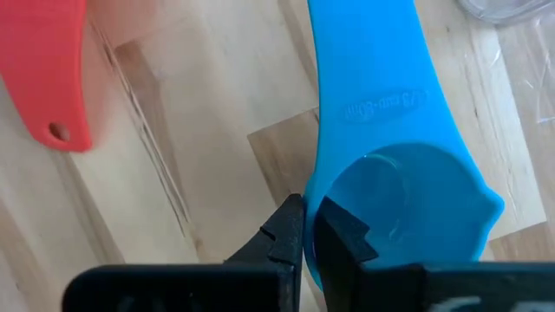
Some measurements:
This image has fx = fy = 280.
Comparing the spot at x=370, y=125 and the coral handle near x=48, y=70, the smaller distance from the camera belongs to the spot at x=370, y=125.
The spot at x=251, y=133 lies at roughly 14.2 centimetres from the camera.
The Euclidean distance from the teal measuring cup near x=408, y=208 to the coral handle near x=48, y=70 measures 16.3 centimetres.
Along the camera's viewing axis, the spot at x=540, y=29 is 13.5 centimetres out.
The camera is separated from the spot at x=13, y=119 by 14.0 centimetres.
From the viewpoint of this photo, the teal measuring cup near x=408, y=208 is 11.9 centimetres away.
